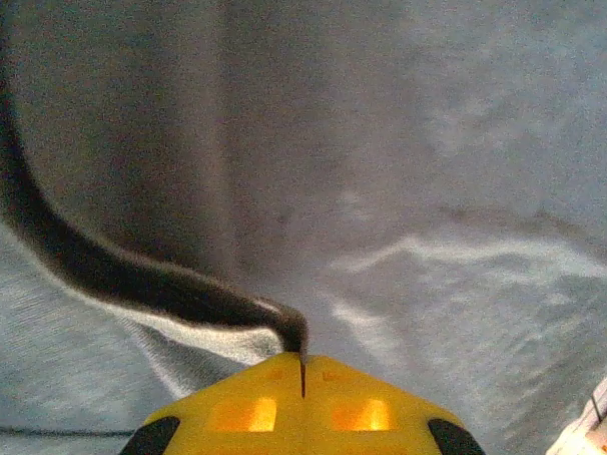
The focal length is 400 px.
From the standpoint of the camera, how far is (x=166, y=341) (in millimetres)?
120

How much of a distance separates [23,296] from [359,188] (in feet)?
0.343

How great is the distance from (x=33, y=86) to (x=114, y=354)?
75mm

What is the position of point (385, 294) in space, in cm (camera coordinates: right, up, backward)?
(3.5, -2.9, -17.2)

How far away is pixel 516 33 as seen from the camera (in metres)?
0.153

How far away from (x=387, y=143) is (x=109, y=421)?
0.130 meters

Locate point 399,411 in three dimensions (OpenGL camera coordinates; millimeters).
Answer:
(16, -31, -66)

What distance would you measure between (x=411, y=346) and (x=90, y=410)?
145 millimetres

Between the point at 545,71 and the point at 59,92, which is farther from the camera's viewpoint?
the point at 545,71

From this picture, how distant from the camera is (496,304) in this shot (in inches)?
9.13

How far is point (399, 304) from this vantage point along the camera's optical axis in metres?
0.181

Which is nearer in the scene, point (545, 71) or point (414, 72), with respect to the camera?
point (414, 72)

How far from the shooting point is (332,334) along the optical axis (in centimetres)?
16.4

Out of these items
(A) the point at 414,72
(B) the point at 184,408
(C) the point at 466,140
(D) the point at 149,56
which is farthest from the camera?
(C) the point at 466,140

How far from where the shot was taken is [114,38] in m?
0.086

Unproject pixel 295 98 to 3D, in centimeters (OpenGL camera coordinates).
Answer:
(-0.2, 3.7, -11.5)

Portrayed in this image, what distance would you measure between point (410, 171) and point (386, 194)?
0.044 feet

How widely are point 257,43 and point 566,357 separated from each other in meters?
0.371

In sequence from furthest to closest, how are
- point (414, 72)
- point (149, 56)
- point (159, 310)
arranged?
point (414, 72), point (159, 310), point (149, 56)

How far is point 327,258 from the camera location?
0.477 ft

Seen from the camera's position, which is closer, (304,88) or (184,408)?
(184,408)

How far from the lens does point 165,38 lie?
0.299 feet

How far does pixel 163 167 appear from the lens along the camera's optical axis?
102 millimetres
